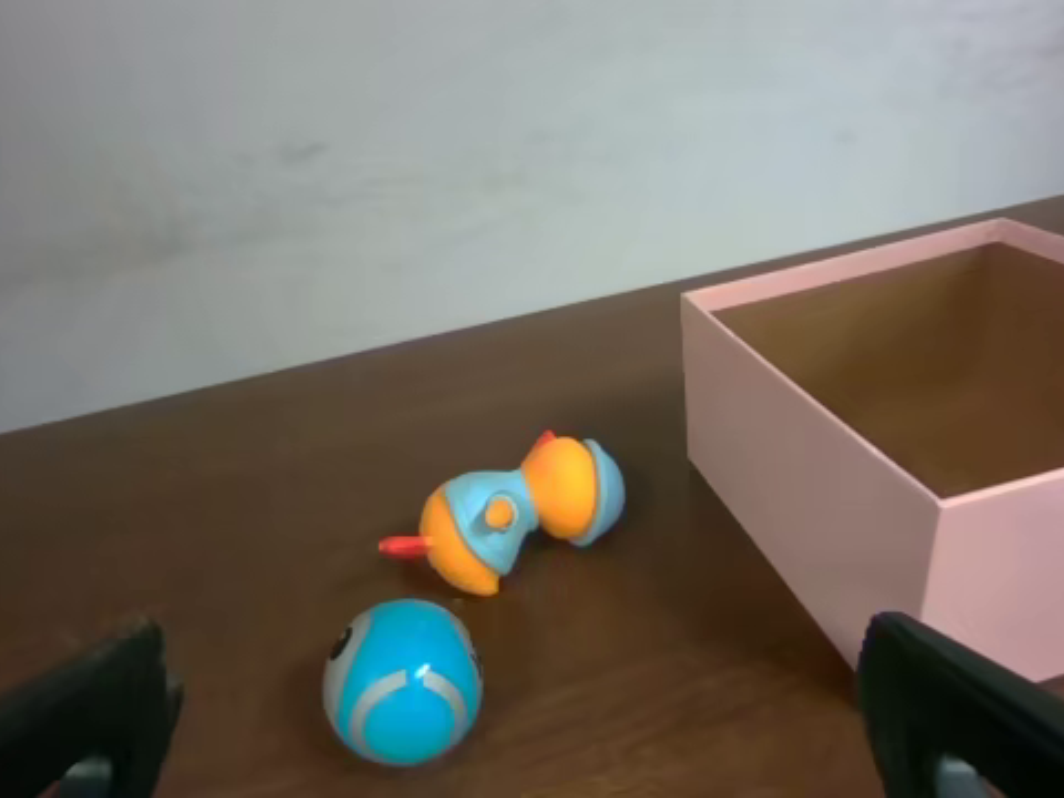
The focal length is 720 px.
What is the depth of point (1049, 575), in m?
0.233
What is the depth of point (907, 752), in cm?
8.5
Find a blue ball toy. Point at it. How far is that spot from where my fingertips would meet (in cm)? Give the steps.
Where the fingertips would meet: at (514, 655), depth ≈ 9.5 cm
Blue ball toy: at (402, 679), depth ≈ 24.8 cm
Ahead = object depth − fingertip depth = 24.8 − 9.5 = 15.3 cm
Right of the fingertips ≈ -4.0 cm
Down from the fingertips ≈ 6.2 cm
Straight-line distance = √(ahead² + right² + down²) = √(15.3² + (-4.0)² + 6.2²) = 17.0 cm
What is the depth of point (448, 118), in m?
0.551
